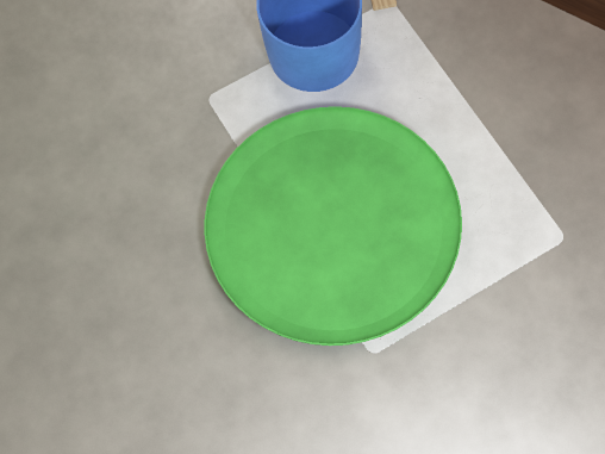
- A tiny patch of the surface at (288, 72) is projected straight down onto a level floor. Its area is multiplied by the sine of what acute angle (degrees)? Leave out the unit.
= 3
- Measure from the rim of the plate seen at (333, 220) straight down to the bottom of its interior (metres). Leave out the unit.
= 0.014
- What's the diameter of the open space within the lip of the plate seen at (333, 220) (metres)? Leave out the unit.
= 0.262
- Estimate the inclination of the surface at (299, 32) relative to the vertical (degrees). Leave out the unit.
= 90
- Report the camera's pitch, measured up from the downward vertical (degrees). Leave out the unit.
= 23
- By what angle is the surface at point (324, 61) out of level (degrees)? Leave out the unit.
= 89
